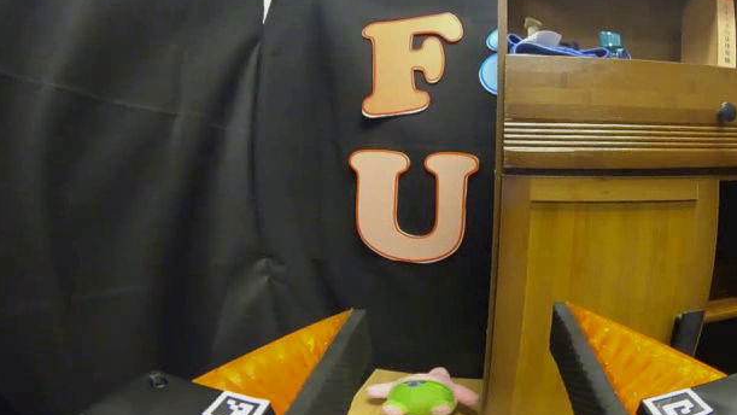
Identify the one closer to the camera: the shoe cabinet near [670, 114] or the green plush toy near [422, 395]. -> The shoe cabinet
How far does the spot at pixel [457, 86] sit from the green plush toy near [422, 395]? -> 808 mm
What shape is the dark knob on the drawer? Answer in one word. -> Round
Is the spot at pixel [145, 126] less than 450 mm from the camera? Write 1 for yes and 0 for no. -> 0
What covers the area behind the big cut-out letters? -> A black fabric-like sheet hangs behind them.
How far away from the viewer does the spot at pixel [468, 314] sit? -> 919 mm
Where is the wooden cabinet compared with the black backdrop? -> The wooden cabinet is to the right of the black backdrop.
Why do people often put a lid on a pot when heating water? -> A lid keeps heat in, so the water boils faster.
